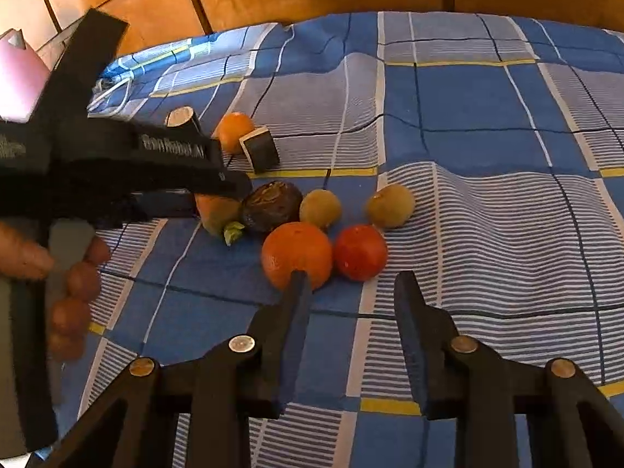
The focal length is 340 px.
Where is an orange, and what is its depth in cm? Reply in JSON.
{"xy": [293, 246], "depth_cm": 16.9}
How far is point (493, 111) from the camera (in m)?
0.263
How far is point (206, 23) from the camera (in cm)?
48.1
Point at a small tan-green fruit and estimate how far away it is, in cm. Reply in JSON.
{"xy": [390, 206], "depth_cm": 19.3}
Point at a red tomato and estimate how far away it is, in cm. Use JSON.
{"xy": [360, 249], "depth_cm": 17.0}
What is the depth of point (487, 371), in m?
0.063
